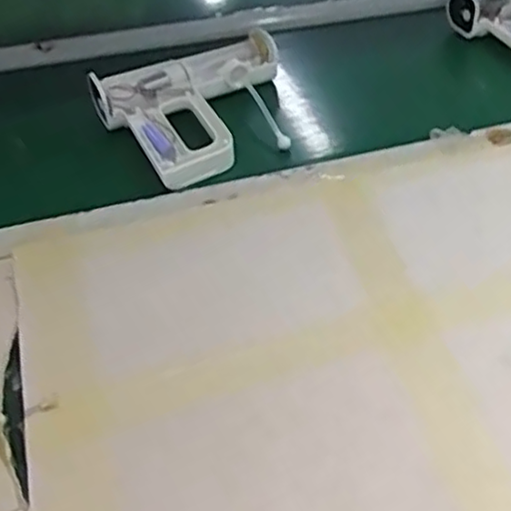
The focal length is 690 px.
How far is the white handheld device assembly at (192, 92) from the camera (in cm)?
74.9
